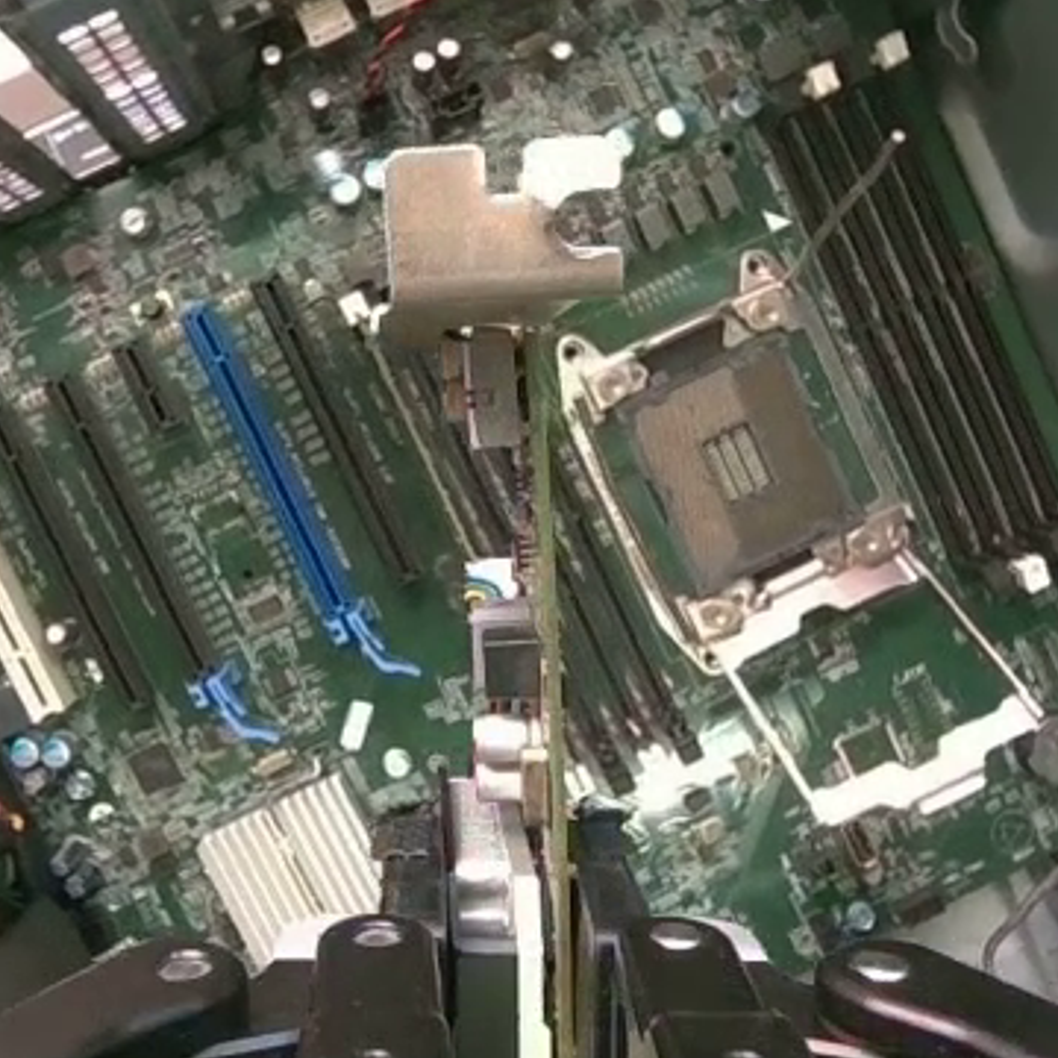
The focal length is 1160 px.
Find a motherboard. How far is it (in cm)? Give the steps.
Position in the image: (233, 512)
Edge pixels: (10, 763), (993, 265)
Size in the image = √((993 − 10)² + (763 − 265)²) = 1102 px
Actual size ≈ 30.3 cm
Depth = focal length × actual size ÷ size in the image = 1160 × 30.3 ÷ 1102 = 31.9 cm
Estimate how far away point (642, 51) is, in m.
0.315
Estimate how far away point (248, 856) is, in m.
0.316
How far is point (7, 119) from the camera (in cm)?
24.5
